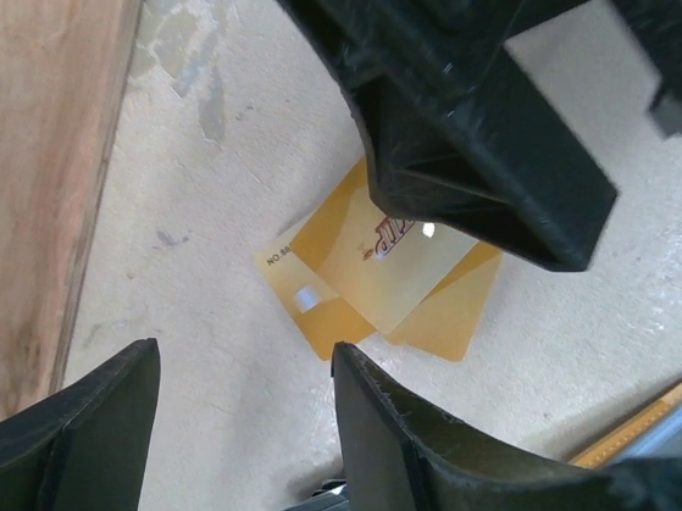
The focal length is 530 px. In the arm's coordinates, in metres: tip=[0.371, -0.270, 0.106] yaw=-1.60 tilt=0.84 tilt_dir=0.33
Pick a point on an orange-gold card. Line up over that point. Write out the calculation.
Orange-gold card: pixel (383, 260)
Going straight down, the gripper lands at: (313, 314)
Gap right in the picture ~ 0.027 m
Gap up in the picture ~ 0.023 m
Picture right, in the arm's axes = (cos(yaw), sin(yaw)) = (cos(-1.60), sin(-1.60)) = (-0.029, -1.000)
Picture up, in the arm's axes = (-sin(yaw), cos(yaw)) = (1.000, -0.029)
Move = gap right * picture right + gap up * picture up = 0.027 * (-0.029, -1.000) + 0.023 * (1.000, -0.029) = (0.022, -0.028) m
Target = tip + move = (0.371, -0.270) + (0.022, -0.028) = (0.393, -0.298) m
Length of the move = sqrt(0.022**2 + (-0.028)**2) = 0.036 m
Lined up already (within 0.02 m)? 0.036 >= 0.02, so no
